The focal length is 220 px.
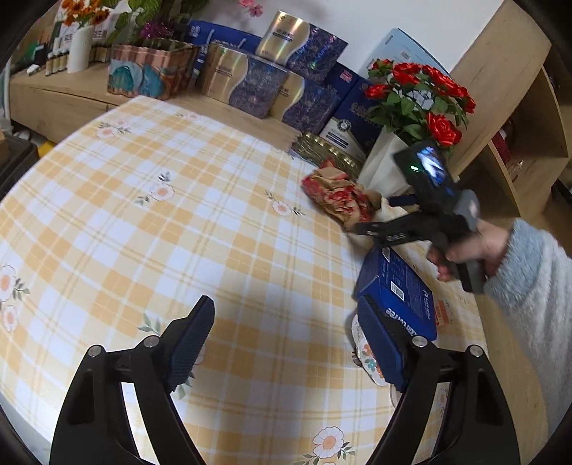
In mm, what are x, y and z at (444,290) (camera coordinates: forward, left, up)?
(453, -420, -138)

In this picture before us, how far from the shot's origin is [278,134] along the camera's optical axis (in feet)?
1.822

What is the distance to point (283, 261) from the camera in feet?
0.862

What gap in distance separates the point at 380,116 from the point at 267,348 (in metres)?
0.547

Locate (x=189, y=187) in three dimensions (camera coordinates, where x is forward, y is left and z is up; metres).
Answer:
(0.259, 0.122, 0.064)

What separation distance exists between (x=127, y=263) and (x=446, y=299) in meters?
0.631

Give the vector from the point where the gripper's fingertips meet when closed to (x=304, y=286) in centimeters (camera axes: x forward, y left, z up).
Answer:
(12.5, -2.3, -2.3)

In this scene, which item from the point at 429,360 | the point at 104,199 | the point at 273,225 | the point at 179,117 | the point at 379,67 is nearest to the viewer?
the point at 429,360

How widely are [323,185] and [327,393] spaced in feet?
0.953

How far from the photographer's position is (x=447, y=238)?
204mm

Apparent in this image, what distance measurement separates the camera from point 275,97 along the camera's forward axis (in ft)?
1.782

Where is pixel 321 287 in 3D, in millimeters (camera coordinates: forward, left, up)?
(267, -45, -62)

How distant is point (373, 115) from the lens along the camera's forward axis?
477 mm

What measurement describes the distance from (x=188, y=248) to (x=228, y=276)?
51mm

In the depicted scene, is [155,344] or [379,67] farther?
[379,67]

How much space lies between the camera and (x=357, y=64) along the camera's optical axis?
21.70 inches

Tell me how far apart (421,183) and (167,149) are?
345mm

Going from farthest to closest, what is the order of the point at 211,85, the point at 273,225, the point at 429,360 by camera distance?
the point at 211,85 → the point at 273,225 → the point at 429,360

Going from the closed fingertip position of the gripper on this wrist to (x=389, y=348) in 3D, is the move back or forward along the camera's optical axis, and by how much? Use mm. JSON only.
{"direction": "back", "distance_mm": 58}

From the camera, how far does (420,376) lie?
2.00 inches

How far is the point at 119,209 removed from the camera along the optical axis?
0.192 metres

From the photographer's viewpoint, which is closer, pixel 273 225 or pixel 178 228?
pixel 178 228

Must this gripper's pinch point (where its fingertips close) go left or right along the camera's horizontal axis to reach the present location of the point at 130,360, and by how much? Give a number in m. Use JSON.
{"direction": "left", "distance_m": 0.057}

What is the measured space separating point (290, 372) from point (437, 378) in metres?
0.167

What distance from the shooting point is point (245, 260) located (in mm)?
238

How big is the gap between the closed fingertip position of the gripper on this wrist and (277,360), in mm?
99

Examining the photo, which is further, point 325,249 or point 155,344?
point 325,249
